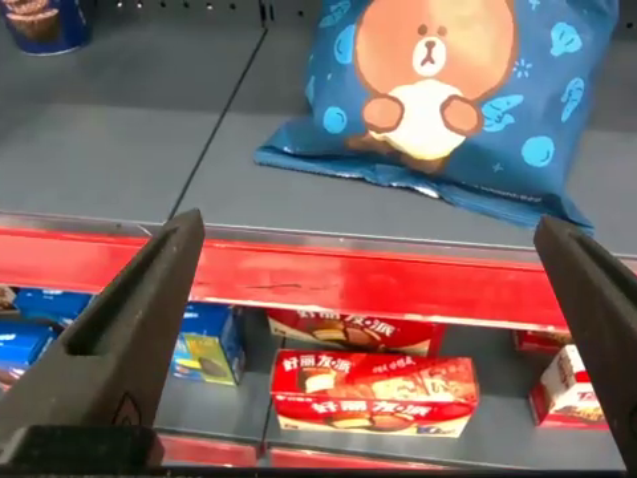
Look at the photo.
What is the true 3D distance from point column 254, row 169 to the chip bag near column 443, row 100, in mm? Say it as you would aloud.
one hundred thirty-two millimetres
Does point column 254, row 169 appear closer to the camera than point column 477, row 36 in this picture?
no
Tell me the distance from the viewpoint to the chip bag near column 443, row 100. Give it in mm. Say it as you would aloud.
two hundred fifty millimetres
Distance of point column 280, row 303 from the lens, in mm? Say it as you would aloud.
two hundred seventy-six millimetres
